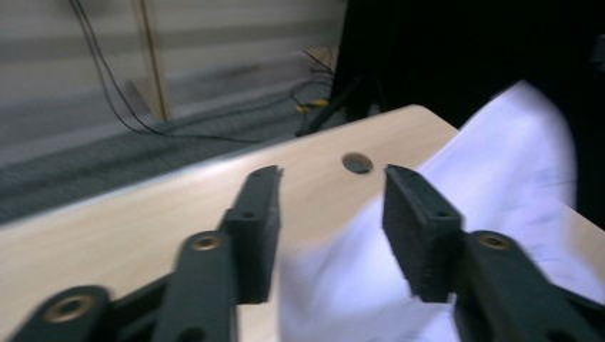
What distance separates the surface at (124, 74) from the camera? Around 123 centimetres.
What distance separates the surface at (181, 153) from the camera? Around 133 centimetres.
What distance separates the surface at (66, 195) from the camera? Around 110 centimetres.
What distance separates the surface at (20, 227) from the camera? Around 32 centimetres.
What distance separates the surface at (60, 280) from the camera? Around 29 centimetres.
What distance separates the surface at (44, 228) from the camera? Around 33 centimetres.
